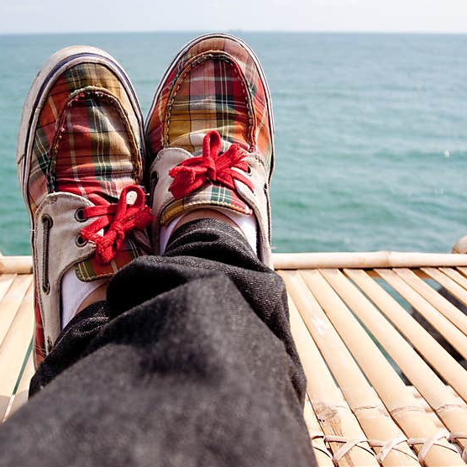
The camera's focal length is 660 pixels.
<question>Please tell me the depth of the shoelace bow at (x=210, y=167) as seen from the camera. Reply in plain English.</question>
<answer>Its depth is about 530 millimeters.</answer>
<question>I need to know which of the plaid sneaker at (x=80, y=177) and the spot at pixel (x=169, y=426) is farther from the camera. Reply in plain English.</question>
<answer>The plaid sneaker at (x=80, y=177), it's more distant.</answer>
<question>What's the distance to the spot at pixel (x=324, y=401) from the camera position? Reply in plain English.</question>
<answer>Approximately 474 millimeters.</answer>
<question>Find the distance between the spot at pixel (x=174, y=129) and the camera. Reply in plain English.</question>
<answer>Roughly 596 millimeters.</answer>
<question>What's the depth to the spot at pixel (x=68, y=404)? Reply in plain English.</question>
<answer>Around 284 millimeters.</answer>
